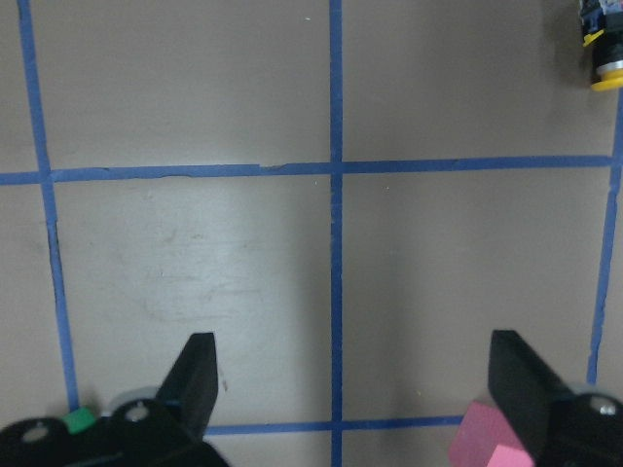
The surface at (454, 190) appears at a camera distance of 38.7 cm.
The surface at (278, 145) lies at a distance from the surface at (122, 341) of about 22.1 cm.
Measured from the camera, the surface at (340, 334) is 41.0 cm away.
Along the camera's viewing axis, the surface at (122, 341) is 40.3 cm out.
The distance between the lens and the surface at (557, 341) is 41.9 cm.
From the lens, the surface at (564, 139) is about 38.2 cm away.
